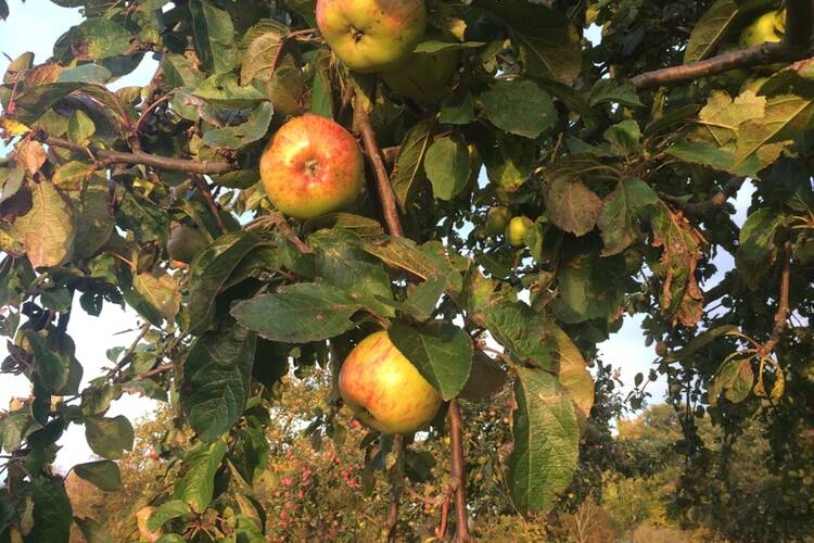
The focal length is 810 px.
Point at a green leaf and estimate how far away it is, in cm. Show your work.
Location: (541, 441)
Opposite edges: (538, 512), (544, 371)
Size in pixels = √((544 - 538)² + (512 - 371)²) = 141 px
True size ≈ 8.1 cm
Depth = focal length · true size / size in pixels = 810 · 8.1 / 141 = 46.5 cm
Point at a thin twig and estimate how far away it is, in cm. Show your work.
Location: (143, 159)
Opposite edges: (37, 137), (234, 169)
Size in pixels = √((234 - 37)² + (169 - 137)²) = 200 px
True size ≈ 15.3 cm
Depth = focal length · true size / size in pixels = 810 · 15.3 / 200 = 62.0 cm
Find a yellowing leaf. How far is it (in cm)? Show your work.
Location: (46, 227)
Opposite edges: (45, 265), (47, 181)
Size in pixels = √((47 - 45)² + (265 - 181)²) = 84 px
True size ≈ 7.0 cm
Depth = focal length · true size / size in pixels = 810 · 7.0 / 84 = 67.5 cm
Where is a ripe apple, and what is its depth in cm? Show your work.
Location: (386, 388)
Opposite edges: (351, 351), (423, 426)
Size in pixels = √((423 - 351)² + (426 - 351)²) = 104 px
True size ≈ 6.8 cm
Depth = focal length · true size / size in pixels = 810 · 6.8 / 104 = 53.0 cm
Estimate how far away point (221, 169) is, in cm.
61.7
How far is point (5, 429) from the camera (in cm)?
81.4
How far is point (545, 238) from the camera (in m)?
0.671
